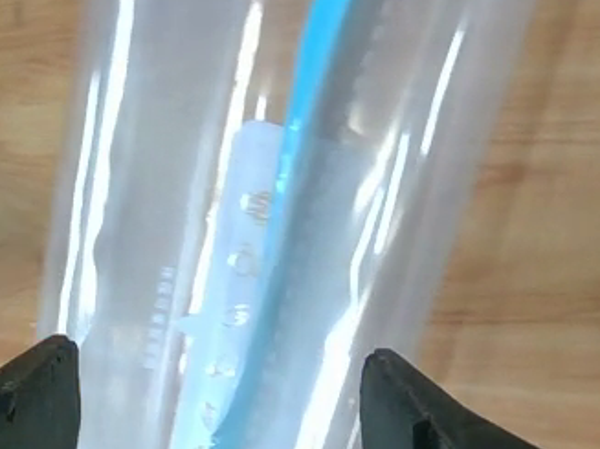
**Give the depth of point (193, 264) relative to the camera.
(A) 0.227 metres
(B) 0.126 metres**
(A) 0.227 metres

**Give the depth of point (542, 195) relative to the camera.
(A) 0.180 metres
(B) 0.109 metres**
(A) 0.180 metres

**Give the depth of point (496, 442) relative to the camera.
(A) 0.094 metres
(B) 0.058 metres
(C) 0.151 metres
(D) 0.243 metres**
(A) 0.094 metres

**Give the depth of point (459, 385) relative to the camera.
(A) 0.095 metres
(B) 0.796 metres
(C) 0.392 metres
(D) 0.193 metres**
(D) 0.193 metres

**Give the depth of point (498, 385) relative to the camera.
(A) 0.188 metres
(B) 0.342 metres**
(A) 0.188 metres

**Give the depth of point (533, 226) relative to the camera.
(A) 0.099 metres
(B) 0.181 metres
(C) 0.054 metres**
(B) 0.181 metres

